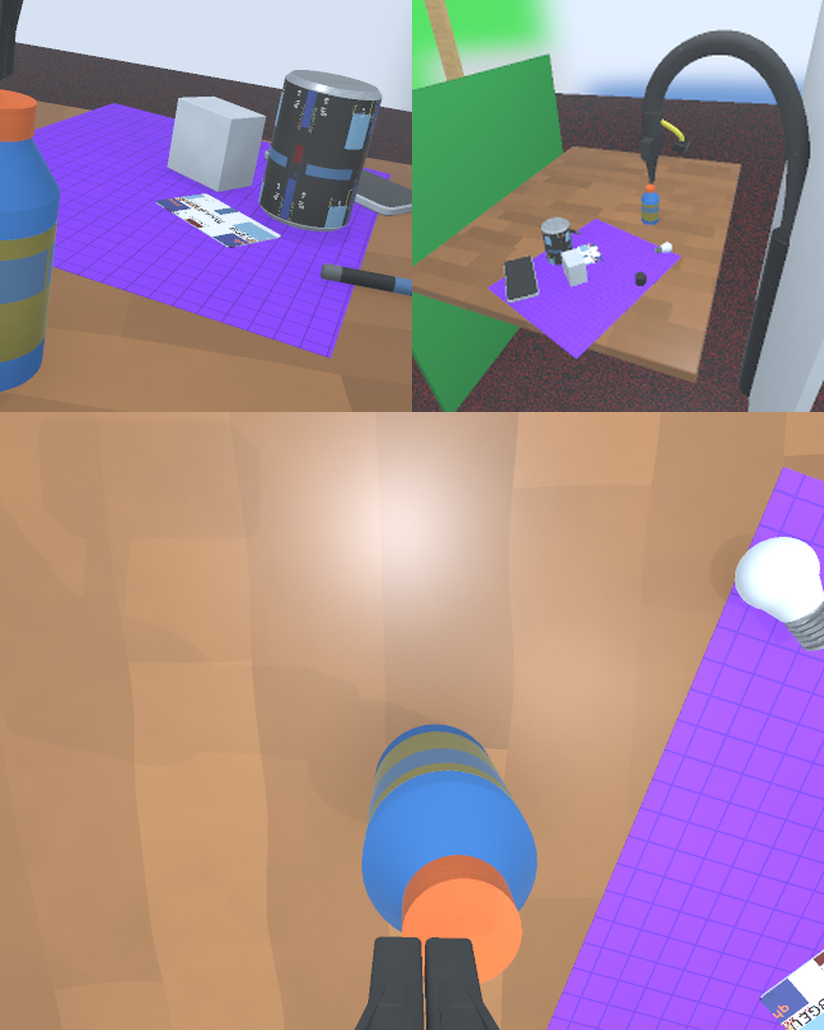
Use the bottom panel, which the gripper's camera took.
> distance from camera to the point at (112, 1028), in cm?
It's about 27.8 centimetres away.
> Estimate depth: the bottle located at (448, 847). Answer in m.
0.151 metres.
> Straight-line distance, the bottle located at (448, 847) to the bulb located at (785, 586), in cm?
Looks like 17.0 centimetres.
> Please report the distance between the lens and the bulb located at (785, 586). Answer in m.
Its depth is about 0.212 metres.
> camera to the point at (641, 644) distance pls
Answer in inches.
The depth is 9.6 inches.
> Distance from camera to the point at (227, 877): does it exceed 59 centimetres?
No.
